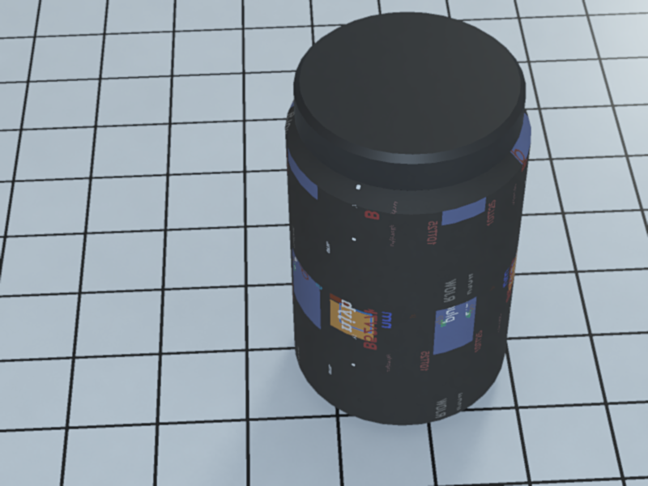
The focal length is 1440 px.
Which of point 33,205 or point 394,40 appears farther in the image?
point 33,205

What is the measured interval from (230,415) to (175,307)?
0.189ft

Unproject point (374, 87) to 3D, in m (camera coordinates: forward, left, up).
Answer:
(0.449, -0.016, 0.048)

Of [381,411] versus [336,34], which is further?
[381,411]

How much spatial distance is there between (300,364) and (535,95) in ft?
0.63

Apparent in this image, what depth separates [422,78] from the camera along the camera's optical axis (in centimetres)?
45.1

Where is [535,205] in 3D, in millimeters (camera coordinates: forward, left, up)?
(600, -88, 16)

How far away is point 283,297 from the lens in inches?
22.30

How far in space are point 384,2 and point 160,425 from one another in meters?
0.27

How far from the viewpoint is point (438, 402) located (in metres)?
0.51

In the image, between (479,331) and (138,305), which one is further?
(138,305)

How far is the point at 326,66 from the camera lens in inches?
17.94

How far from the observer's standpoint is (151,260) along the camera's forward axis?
581 mm

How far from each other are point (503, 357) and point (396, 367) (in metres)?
0.06

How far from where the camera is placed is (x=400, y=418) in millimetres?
513

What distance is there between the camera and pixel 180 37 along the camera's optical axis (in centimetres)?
68.0

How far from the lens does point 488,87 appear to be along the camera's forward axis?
44.8 cm

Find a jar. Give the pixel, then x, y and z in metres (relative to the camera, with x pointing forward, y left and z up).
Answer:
[405,213], at (0.438, -0.025, 0.009)
